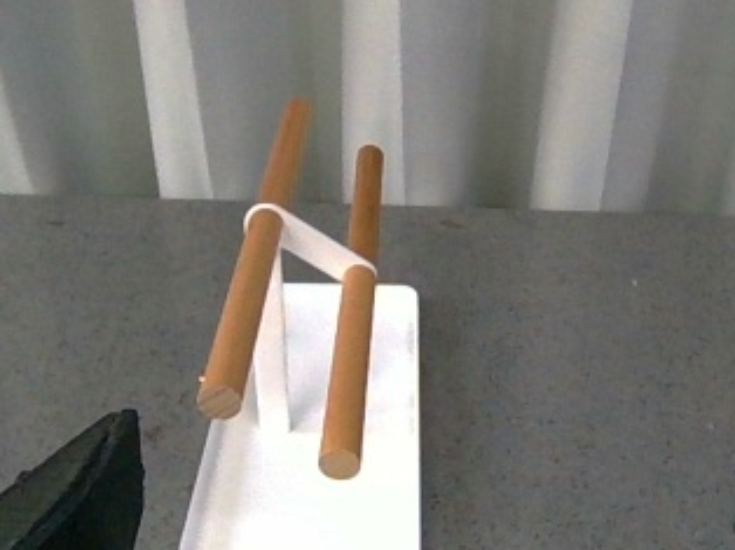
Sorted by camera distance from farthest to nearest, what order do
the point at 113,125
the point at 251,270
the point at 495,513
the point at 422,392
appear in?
the point at 113,125 > the point at 422,392 > the point at 495,513 > the point at 251,270

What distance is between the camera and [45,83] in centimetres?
68.1

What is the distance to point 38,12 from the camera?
0.654 meters

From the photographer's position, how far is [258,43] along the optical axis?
65.8cm

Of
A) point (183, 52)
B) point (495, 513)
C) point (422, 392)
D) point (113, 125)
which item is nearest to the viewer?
point (495, 513)

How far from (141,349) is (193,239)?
12.9cm

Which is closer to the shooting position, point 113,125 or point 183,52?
point 183,52

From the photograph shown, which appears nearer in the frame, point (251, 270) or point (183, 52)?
point (251, 270)

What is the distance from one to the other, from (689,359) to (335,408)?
289 mm

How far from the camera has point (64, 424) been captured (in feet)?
1.657

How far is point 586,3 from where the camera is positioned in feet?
2.005

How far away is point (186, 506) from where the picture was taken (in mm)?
457

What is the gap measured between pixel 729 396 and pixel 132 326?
0.356 meters

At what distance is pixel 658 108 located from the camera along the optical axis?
0.663 meters

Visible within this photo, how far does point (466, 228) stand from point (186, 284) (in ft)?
0.676

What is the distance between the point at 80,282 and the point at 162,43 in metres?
0.169

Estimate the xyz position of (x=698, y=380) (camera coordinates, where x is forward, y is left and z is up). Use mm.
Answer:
(535, -194, -61)

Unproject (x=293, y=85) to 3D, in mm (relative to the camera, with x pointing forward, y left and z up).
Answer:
(690, 53, 140)

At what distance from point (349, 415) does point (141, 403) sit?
0.210m

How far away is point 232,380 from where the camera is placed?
12.88 inches

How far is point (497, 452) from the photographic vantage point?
0.486 metres

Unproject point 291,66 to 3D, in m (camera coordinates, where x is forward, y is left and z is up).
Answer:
(0.682, 0.055, 0.152)
